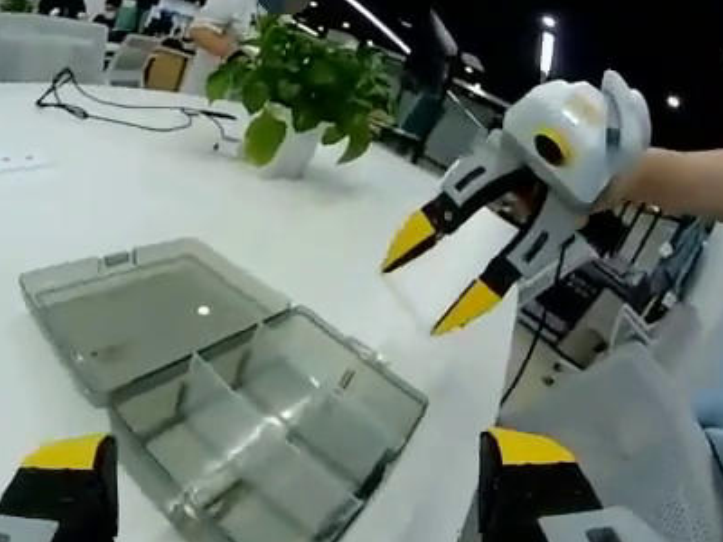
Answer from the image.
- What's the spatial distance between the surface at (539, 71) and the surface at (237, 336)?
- 547.4 centimetres
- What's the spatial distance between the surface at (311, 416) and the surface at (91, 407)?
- 14.3 centimetres
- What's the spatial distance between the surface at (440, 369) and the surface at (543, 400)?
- 11.4 centimetres
